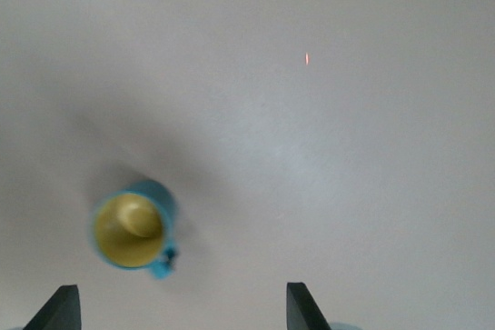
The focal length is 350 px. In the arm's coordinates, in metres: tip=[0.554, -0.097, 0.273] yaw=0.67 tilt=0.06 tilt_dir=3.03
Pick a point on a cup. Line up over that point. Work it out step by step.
Cup: pixel (133, 224)
Spot straight below the gripper: (205, 193)
Gap right in the picture ≈ -0.091 m
Gap up in the picture ≈ -0.038 m
Picture right, in the arm's axes = (cos(yaw), sin(yaw)) = (cos(0.67), sin(0.67)) = (0.784, 0.621)
Picture up, in the arm's axes = (-sin(yaw), cos(yaw)) = (-0.621, 0.784)
Move = gap right × picture right + gap up × picture up = -0.091 × (0.784, 0.621) + (-0.038) × (-0.621, 0.784) = (-0.048, -0.086) m
New position = tip + move = (0.554, -0.097) + (-0.048, -0.086) = (0.506, -0.183) m
Distance to move = √((-0.048)² + (-0.086)²) = 0.098 m
Already lined up (within 0.02 m)? 0.098 ≥ 0.02, so no
